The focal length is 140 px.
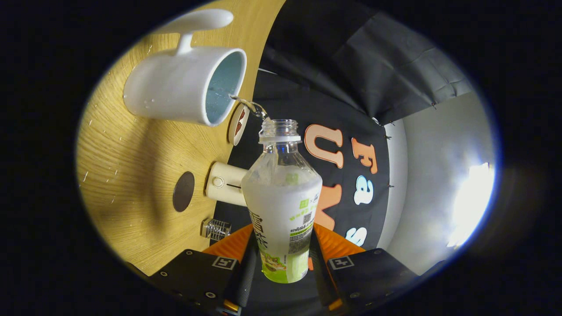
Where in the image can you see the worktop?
[131,166]

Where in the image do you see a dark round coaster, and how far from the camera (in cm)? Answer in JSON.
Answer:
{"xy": [183, 191], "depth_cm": 22.7}

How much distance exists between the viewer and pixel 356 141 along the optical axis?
1028 mm

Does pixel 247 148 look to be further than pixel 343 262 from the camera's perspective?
Yes

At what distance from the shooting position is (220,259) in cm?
6.4

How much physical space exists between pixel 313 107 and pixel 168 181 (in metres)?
0.994

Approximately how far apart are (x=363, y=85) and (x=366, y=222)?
1.235m

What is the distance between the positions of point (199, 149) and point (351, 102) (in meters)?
1.277

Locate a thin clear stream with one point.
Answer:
(248, 105)

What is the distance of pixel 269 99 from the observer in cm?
83.0

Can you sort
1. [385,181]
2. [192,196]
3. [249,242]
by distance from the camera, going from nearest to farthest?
[249,242] → [192,196] → [385,181]

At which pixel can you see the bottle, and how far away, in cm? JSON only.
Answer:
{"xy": [283, 206], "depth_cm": 8.2}

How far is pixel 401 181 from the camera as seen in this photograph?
1.581m

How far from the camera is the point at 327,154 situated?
0.855 m

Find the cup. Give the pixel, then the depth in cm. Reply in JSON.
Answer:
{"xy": [186, 85], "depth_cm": 5.0}

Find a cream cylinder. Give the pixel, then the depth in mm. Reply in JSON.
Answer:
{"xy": [226, 183], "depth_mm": 376}

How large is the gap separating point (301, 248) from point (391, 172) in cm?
168.0

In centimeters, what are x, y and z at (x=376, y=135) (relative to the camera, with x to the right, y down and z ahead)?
(94.0, -32.6, 123.3)

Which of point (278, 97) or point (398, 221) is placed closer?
point (278, 97)

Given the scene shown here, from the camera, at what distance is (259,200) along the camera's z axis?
0.277ft

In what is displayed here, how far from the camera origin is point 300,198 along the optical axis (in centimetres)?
8.2

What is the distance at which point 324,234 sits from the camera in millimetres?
107

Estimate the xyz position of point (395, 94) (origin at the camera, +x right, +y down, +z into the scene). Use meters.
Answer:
(1.020, -0.728, 0.868)
